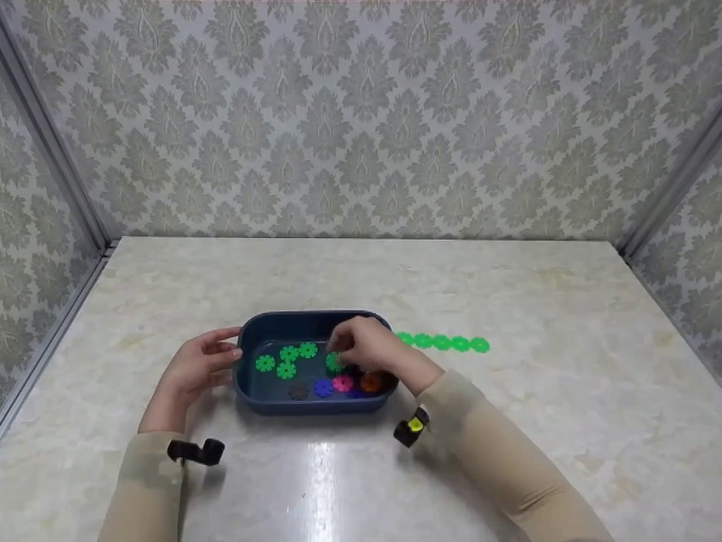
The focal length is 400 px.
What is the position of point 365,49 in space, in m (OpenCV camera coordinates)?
(0.006, -0.350, 0.632)

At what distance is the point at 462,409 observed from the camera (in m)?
0.487

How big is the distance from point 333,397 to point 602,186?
27.06 inches

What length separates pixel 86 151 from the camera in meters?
0.721

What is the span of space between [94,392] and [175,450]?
23.4 centimetres

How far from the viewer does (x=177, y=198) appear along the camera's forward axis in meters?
0.808

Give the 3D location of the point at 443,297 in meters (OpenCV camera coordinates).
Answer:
(0.157, 0.051, 0.783)

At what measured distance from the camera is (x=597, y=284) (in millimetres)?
848

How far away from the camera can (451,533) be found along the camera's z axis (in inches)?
19.86

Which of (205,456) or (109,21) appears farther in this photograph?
(109,21)

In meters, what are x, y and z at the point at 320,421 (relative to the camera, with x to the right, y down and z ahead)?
(-0.060, 0.222, 0.585)

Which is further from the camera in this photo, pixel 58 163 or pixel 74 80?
pixel 58 163

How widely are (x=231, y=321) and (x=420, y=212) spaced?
0.453m

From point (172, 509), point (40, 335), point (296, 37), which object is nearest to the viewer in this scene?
point (172, 509)

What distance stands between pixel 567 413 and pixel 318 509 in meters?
0.398

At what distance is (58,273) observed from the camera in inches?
28.88

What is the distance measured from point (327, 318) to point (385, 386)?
0.153 meters

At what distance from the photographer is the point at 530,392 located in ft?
2.156

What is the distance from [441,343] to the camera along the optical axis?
2.329 feet

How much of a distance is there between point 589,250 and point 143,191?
0.974 m

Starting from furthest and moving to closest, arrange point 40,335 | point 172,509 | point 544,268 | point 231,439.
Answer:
point 544,268 → point 40,335 → point 231,439 → point 172,509

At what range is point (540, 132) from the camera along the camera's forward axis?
759 millimetres

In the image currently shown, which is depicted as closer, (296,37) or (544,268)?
(296,37)
